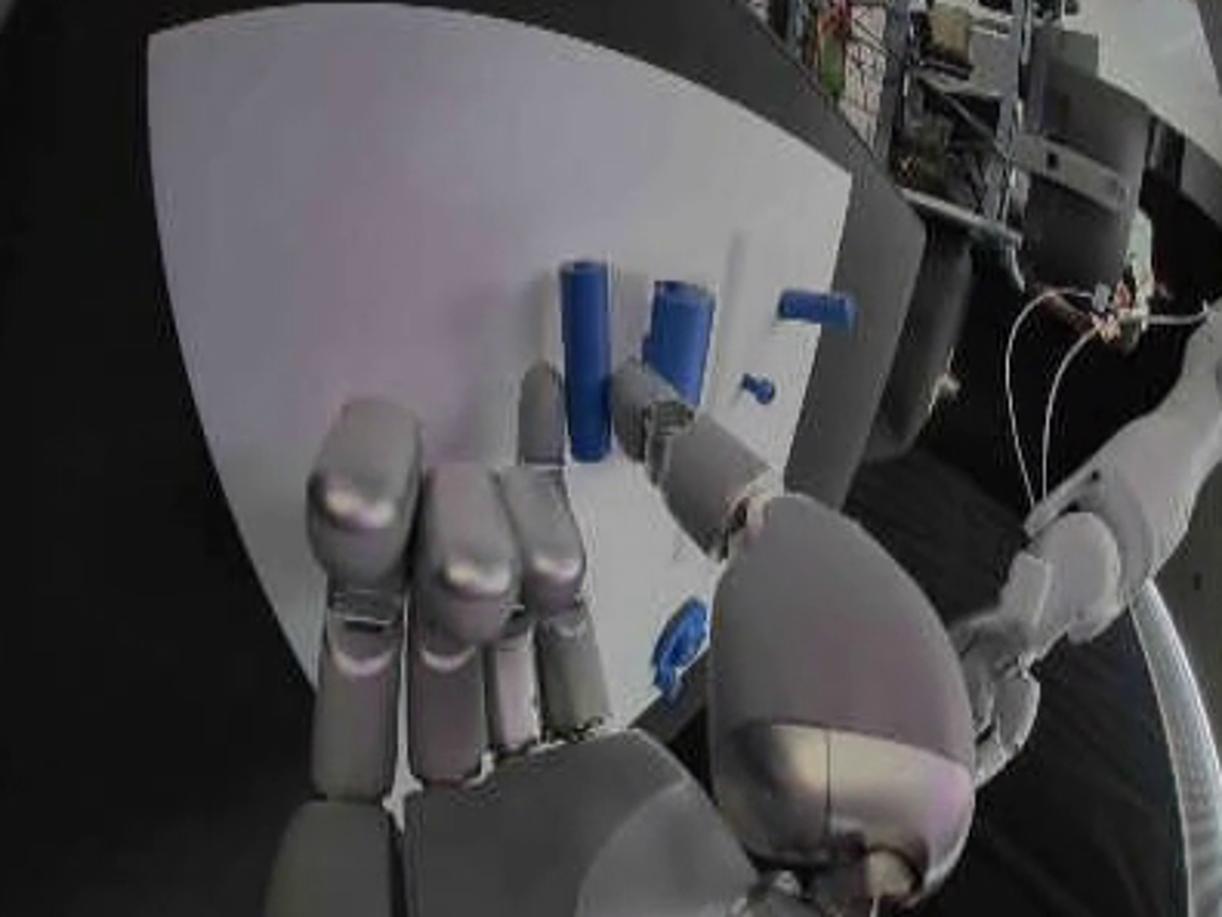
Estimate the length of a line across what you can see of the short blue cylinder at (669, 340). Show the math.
Actual span ≈ 2.4 cm
Edge pixels: (647, 337), (708, 347)
Apparent span = √((708 − 647)² + (347 − 337)²) = 62 px
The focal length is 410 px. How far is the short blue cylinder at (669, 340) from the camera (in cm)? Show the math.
Depth = focal length × actual span ÷ apparent span = 410 × 2.4 ÷ 62 = 15.9 cm
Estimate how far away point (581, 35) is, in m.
0.108
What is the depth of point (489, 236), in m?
0.116
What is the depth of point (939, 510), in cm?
201.4
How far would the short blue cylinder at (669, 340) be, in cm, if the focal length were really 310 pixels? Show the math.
Depth = focal length × actual span ÷ apparent span = 310 × 2.4 ÷ 62 = 12.0 cm
